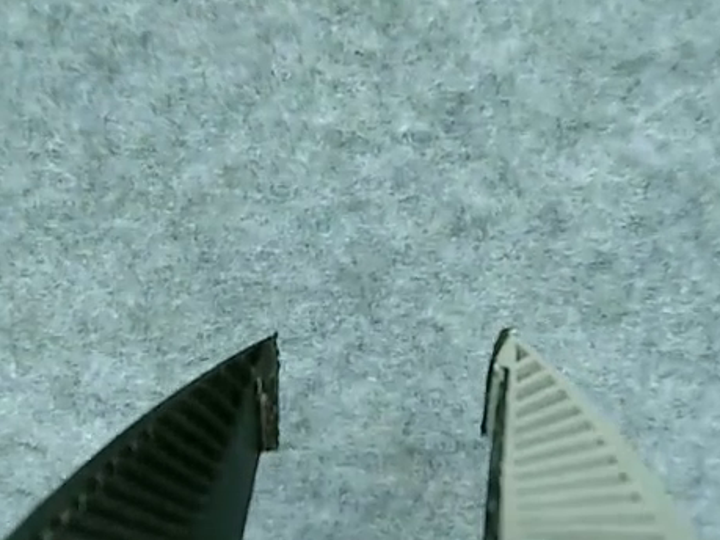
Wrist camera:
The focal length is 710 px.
Please report the distance between the lens and the spot at (x=469, y=259).
15.6 cm
distance the spot at (x=217, y=129) and the spot at (x=275, y=3)
2.7 cm
I'd like the distance from the camera to the spot at (x=11, y=277).
15.4 cm
What's the camera depth reading for the spot at (x=275, y=3)?
13.1 cm
The spot at (x=217, y=129) — depth?
14.1 cm
Camera-to-spot at (x=160, y=536) range?
8.5 cm
